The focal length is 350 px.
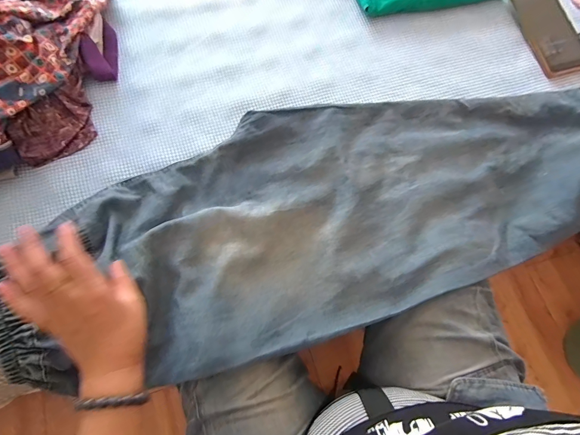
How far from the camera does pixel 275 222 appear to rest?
0.47m

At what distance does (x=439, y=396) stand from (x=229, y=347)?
0.27 metres

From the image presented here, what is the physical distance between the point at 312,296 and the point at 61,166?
1.290ft

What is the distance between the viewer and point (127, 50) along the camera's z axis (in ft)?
1.84

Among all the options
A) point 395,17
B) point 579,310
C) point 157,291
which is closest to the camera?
point 157,291

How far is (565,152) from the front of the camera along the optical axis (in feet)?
1.68

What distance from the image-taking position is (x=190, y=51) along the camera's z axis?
22.54 inches

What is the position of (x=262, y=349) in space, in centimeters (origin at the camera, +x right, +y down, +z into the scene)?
(-3.4, 16.2, 41.8)

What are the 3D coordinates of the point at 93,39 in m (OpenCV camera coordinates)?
(-0.299, -0.269, 0.544)

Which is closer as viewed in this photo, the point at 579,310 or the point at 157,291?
the point at 157,291

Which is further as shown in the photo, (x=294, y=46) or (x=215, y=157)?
(x=294, y=46)

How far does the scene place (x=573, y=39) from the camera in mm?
592

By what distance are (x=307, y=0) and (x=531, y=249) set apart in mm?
538

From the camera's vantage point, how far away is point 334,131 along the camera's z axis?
51.7 cm

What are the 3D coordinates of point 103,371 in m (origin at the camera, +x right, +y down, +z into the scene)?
(-0.175, 0.146, 0.321)

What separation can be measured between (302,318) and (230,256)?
0.407 feet

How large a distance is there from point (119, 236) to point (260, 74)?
32.9 centimetres

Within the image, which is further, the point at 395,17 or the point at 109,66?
the point at 395,17

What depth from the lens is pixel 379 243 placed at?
0.48 m

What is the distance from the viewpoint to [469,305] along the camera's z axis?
449 mm

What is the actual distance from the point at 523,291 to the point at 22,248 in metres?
1.11

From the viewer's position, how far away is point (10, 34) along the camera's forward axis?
0.47m

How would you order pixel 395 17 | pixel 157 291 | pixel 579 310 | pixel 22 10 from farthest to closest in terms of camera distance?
pixel 579 310
pixel 395 17
pixel 22 10
pixel 157 291
